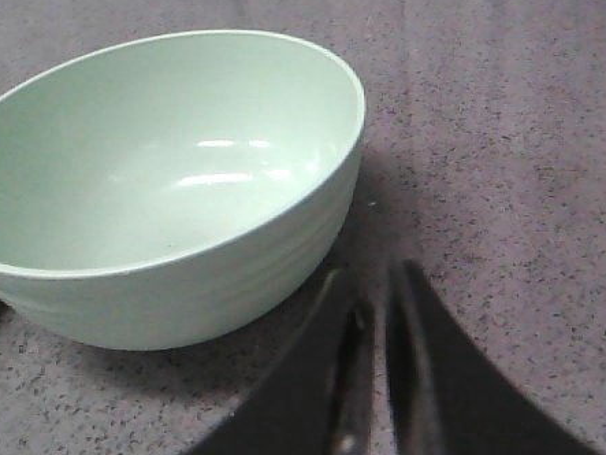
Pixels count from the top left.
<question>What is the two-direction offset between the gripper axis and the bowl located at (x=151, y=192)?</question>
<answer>left: 0.13 m / down: 0.10 m</answer>
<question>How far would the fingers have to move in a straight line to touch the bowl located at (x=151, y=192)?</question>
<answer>about 0.31 m</answer>
